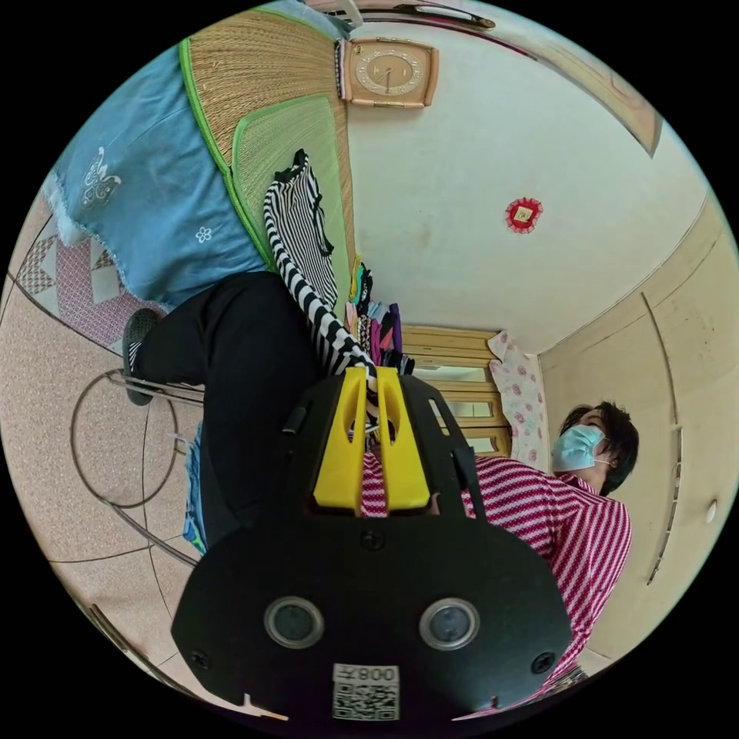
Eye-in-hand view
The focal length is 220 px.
| the surface at (426, 319) distance to camera (feet) | 7.1 |
| the surface at (359, 302) range from camera (feet) | 4.3 |
| the surface at (399, 345) observed depth (feet) | 5.8 |
| depth to the surface at (385, 240) (feet) | 4.2 |
